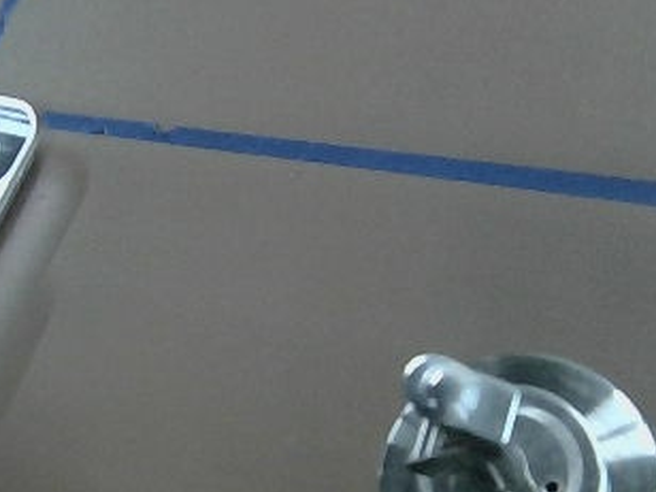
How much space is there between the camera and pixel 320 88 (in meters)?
0.447

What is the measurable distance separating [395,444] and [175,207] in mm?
272

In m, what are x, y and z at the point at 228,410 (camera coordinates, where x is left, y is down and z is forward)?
(0.039, 0.065, 0.387)

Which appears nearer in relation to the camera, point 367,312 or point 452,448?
point 452,448

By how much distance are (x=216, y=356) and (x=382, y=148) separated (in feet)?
0.369

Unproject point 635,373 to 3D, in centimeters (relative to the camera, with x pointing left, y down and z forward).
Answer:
(-10.6, 4.4, 34.6)

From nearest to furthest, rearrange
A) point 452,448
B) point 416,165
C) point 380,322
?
point 452,448
point 380,322
point 416,165

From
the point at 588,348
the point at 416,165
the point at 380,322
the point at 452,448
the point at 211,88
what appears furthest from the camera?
the point at 211,88

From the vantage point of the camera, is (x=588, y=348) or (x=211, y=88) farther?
(x=211, y=88)

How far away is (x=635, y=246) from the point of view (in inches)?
14.48

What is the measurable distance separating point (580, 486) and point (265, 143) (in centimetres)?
29.7

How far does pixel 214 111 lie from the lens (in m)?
0.460

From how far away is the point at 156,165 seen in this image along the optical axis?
17.94 inches

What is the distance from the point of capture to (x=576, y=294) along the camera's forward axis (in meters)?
0.366

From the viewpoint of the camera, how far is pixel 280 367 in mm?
389

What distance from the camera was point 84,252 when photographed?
17.53 inches

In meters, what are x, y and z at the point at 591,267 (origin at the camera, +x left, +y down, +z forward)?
(-0.096, 0.008, 0.369)

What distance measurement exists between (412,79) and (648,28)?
9.5 cm

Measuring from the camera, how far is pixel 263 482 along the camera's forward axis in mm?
368

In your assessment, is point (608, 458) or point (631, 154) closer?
point (608, 458)

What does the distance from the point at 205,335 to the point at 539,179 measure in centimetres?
14.7

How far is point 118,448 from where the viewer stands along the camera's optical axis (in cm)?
39.3
